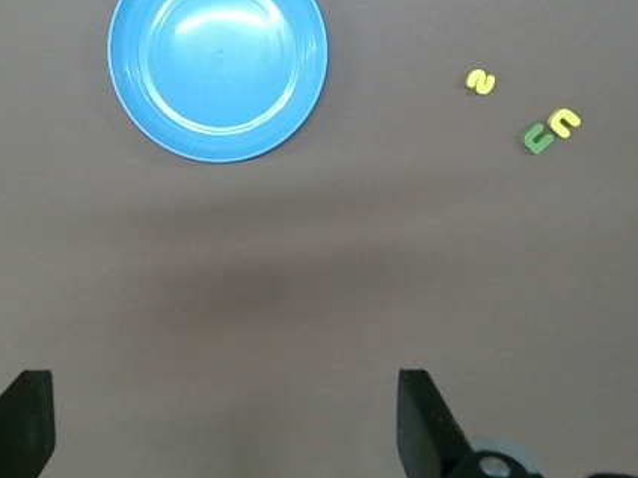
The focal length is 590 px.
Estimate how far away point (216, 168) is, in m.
0.566
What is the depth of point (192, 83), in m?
0.548
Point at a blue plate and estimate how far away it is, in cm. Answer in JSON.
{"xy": [217, 33], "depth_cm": 54.2}
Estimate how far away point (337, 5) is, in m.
0.540
